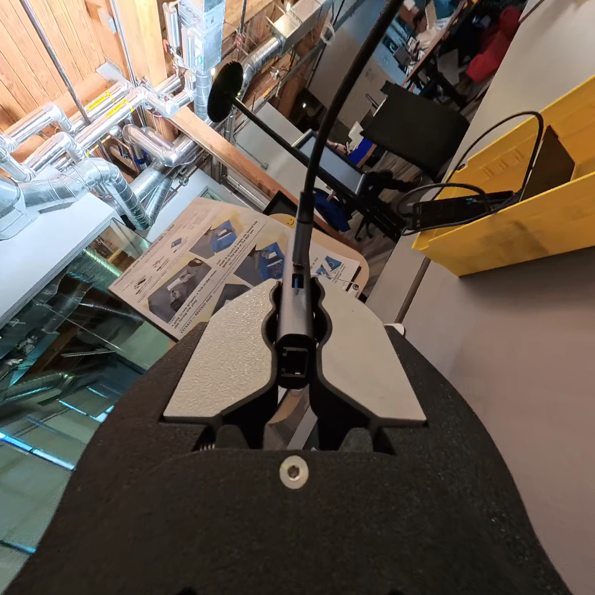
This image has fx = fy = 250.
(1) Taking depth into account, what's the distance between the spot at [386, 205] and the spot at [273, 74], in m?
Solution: 3.531 m.
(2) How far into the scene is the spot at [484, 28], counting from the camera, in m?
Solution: 3.578 m.
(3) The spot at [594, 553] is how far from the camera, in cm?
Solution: 17.1 cm.
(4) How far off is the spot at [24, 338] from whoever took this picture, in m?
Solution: 3.193 m.
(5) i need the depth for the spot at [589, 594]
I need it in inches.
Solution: 6.4 in.
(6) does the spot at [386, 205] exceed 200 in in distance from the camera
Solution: No.
